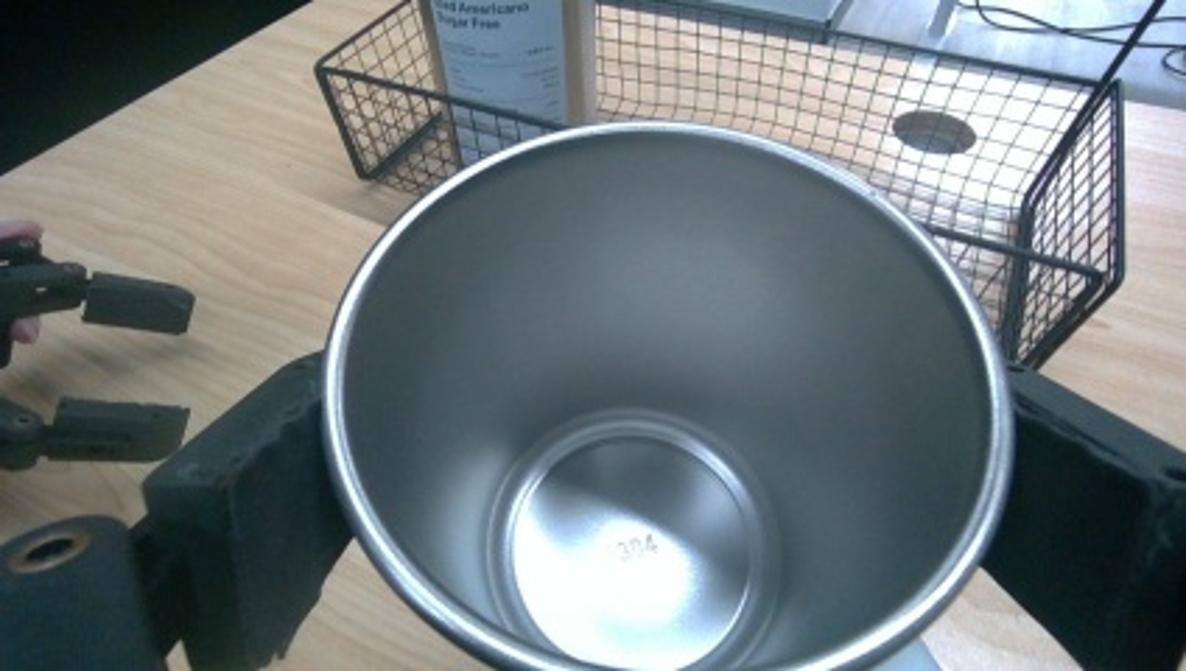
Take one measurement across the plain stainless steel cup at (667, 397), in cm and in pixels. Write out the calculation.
Real span ≈ 8.0 cm
Edge pixels: (325, 397), (1008, 397)
Span in the image = 1008 - 325 = 683 px
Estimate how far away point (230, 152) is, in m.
0.42
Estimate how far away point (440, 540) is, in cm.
8.9
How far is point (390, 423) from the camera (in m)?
0.08
